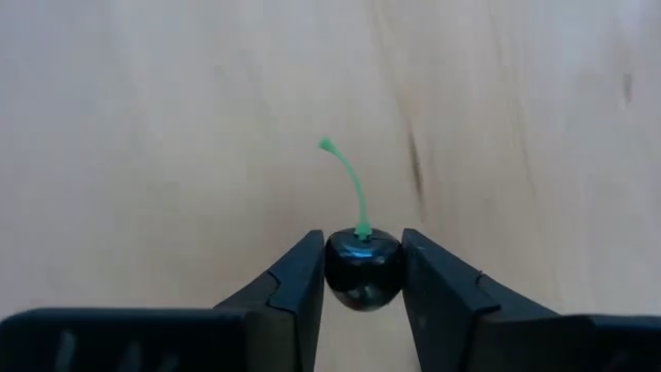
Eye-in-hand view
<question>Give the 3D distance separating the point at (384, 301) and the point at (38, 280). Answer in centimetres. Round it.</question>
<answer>12</answer>
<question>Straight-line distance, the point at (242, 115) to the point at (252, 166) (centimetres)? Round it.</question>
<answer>2</answer>
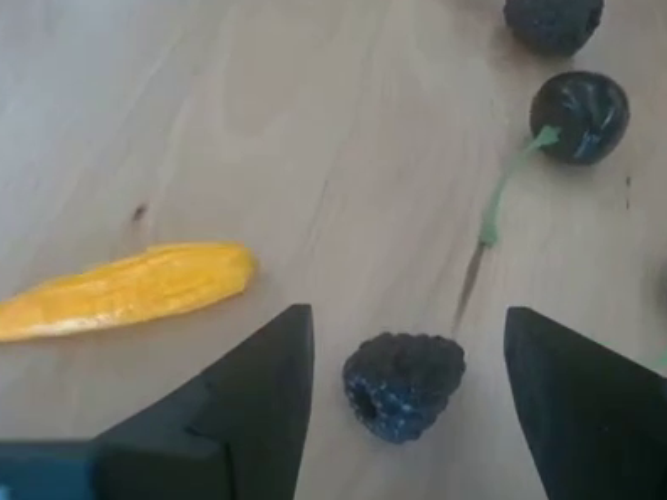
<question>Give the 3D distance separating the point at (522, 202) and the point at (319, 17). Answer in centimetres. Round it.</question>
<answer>8</answer>
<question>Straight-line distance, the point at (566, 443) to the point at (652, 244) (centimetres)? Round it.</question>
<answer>8</answer>
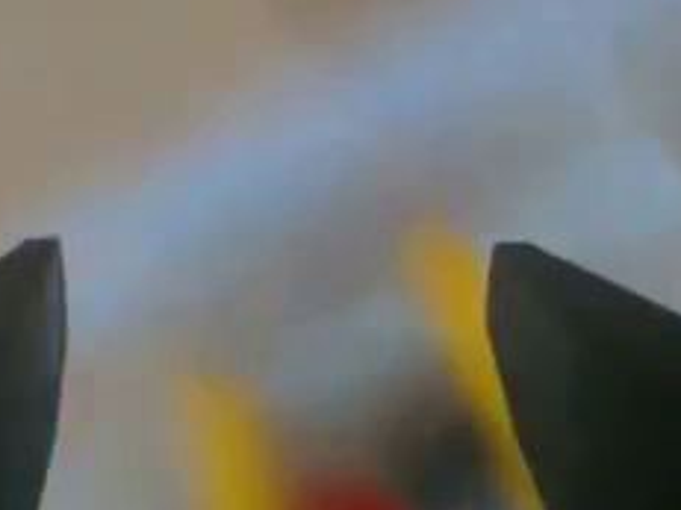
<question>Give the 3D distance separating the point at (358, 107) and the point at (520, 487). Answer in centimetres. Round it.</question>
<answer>9</answer>
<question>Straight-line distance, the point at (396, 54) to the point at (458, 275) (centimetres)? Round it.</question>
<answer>5</answer>
